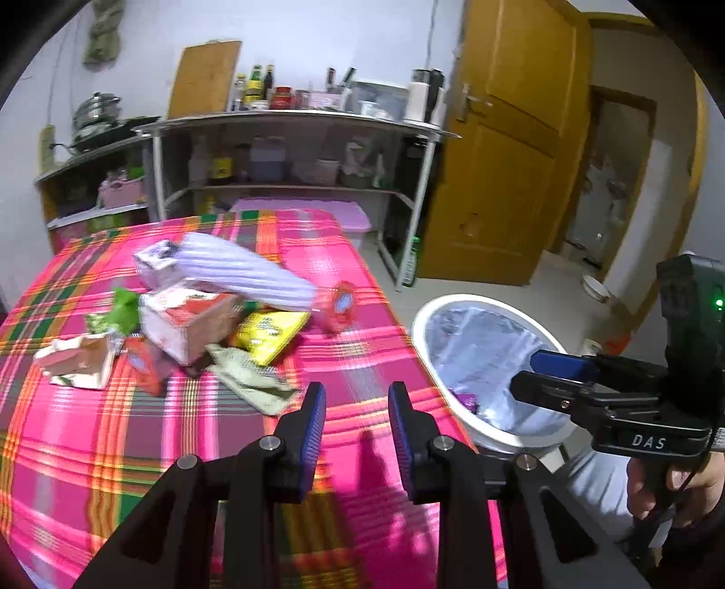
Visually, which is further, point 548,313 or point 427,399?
point 548,313

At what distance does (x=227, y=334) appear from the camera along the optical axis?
20.3 centimetres

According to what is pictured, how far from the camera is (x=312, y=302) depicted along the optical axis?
0.726 feet

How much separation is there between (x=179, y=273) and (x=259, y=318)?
14.2 cm

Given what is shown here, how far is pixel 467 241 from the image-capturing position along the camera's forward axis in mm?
1280

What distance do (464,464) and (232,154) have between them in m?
1.353

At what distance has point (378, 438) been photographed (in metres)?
0.173

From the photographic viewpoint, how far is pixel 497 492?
0.061 meters

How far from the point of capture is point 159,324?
6.06 inches

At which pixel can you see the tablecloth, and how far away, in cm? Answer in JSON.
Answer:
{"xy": [190, 435], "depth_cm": 14.9}

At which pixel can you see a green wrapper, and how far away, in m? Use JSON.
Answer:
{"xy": [124, 311], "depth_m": 0.184}

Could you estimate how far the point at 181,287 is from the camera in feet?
0.595

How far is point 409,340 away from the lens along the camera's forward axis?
0.257 m

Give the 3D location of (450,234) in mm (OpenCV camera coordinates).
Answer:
(437, -394, 1245)

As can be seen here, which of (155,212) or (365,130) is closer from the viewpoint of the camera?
(155,212)

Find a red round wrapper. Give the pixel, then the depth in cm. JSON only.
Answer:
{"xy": [340, 304], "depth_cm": 23.5}

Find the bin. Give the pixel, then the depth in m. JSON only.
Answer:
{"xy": [423, 326], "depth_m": 0.316}

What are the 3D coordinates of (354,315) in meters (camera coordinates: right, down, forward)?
(-0.005, -0.001, 0.260)

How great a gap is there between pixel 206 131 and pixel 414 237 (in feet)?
3.481

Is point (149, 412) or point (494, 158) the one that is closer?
point (149, 412)

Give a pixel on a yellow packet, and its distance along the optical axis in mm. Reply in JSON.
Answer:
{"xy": [267, 335], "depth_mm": 198}

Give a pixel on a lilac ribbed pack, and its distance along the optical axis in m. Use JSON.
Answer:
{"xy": [244, 272], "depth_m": 0.189}
